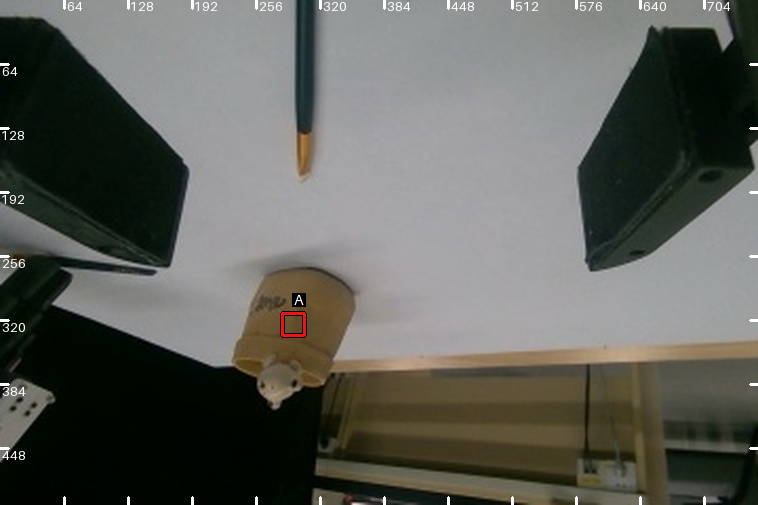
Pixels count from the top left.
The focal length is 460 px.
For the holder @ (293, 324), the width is 7.4 centimetres.
